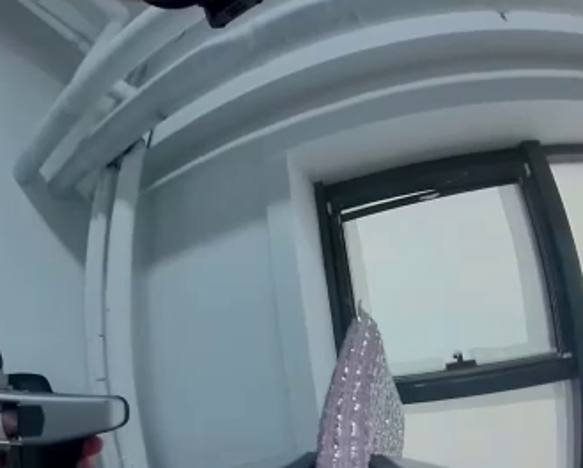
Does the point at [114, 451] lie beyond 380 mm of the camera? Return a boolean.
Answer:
True
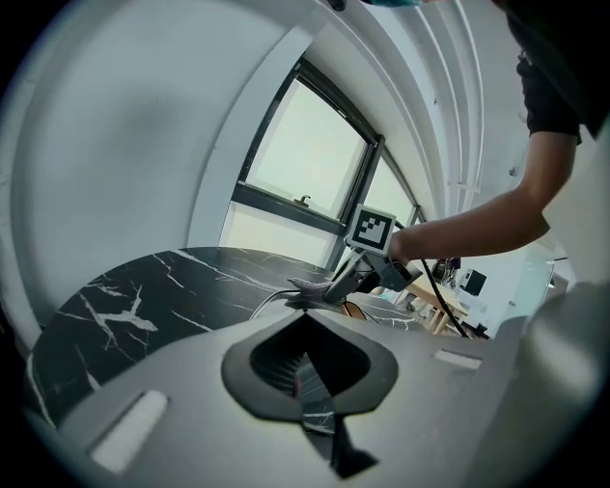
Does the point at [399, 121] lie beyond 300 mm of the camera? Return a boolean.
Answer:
True
